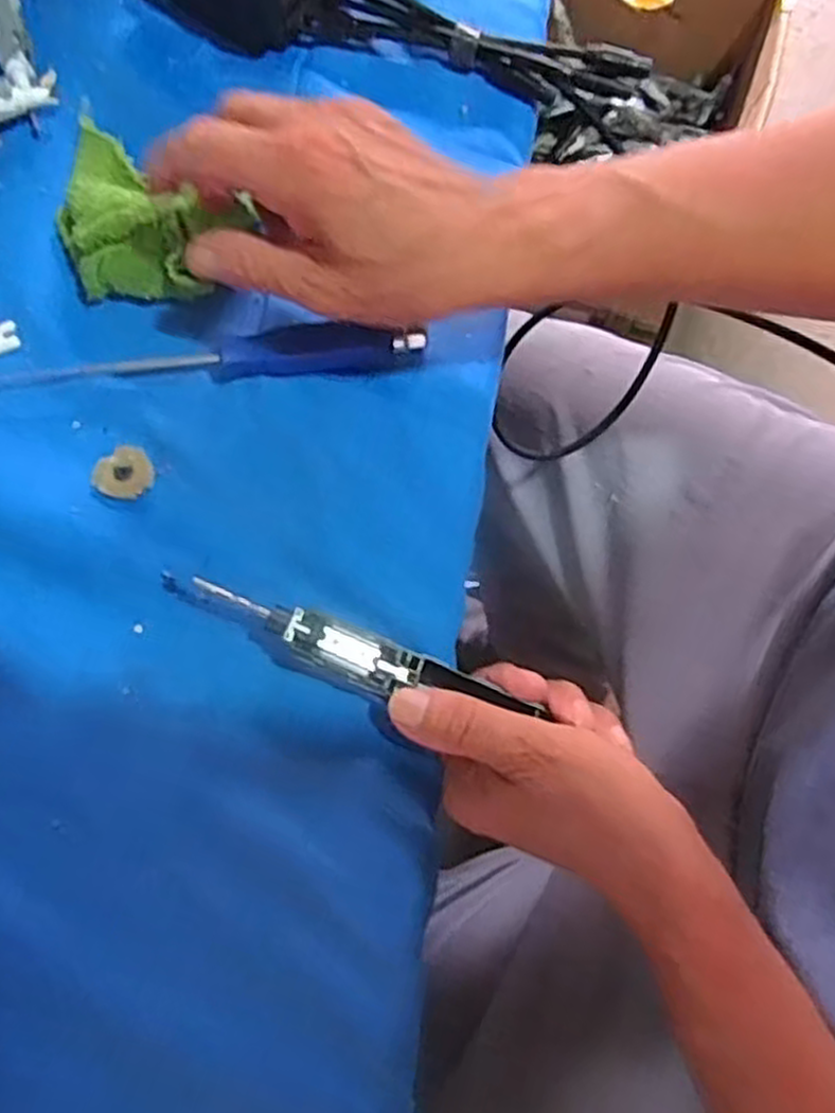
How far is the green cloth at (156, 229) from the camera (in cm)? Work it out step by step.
Edges: (56, 221), (261, 221)
Physical size ≈ 9.2 cm
Size in the image = 261 - 56 = 205 px
Focal length ≈ 820 px
Distance from the camera = focal length · physical size / size in the image = 820 · 9.2 / 205 = 36.8 cm
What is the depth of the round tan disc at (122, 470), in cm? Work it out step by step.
Edges: (91, 474), (155, 474)
Physical size ≈ 2.8 cm
Size in the image = 155 - 91 = 64 px
Distance from the camera = focal length · physical size / size in the image = 820 · 2.8 / 64 = 35.9 cm
